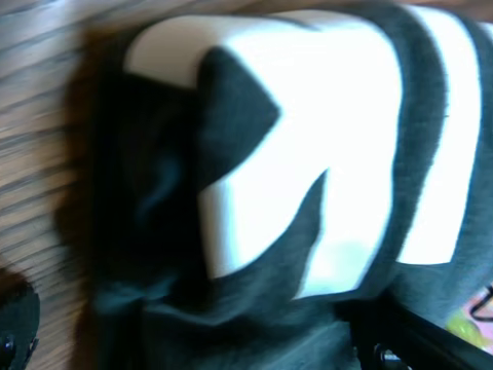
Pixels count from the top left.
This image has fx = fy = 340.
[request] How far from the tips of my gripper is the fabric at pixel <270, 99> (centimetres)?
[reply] 6
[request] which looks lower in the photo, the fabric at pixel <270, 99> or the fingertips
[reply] the fingertips
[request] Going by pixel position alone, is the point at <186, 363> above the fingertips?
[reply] no
